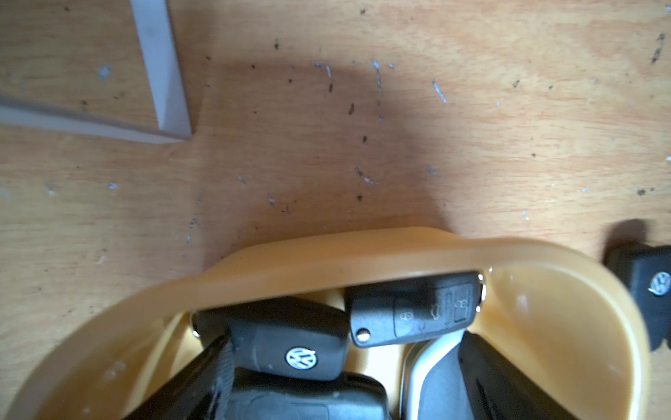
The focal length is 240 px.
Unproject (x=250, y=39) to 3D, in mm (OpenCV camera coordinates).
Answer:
(-35, -65, 98)

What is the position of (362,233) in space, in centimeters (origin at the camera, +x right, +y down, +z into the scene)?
(1.3, 1.1, 11.1)

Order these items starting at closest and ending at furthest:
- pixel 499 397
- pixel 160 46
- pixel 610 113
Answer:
pixel 499 397, pixel 160 46, pixel 610 113

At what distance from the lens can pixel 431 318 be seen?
0.103m

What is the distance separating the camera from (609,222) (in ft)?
0.432

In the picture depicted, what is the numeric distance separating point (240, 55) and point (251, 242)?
75mm

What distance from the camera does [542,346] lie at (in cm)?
9.3

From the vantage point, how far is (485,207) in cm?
12.2

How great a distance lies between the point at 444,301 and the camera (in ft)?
0.337

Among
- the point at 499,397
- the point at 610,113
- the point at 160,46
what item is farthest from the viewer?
the point at 610,113

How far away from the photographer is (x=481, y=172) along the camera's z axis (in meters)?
0.118

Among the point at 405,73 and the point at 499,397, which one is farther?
the point at 405,73

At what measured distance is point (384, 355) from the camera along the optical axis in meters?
0.124

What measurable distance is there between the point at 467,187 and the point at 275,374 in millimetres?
120

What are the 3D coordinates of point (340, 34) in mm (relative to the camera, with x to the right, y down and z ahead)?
(3, -71, 102)

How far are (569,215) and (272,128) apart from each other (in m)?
0.165

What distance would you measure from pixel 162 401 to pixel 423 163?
12.4 centimetres

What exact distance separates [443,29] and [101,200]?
6.50 inches

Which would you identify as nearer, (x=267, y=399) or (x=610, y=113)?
(x=267, y=399)

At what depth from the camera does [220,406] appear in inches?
3.55

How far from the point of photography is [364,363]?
123mm

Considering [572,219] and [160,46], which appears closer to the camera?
[160,46]

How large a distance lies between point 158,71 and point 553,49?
179 mm
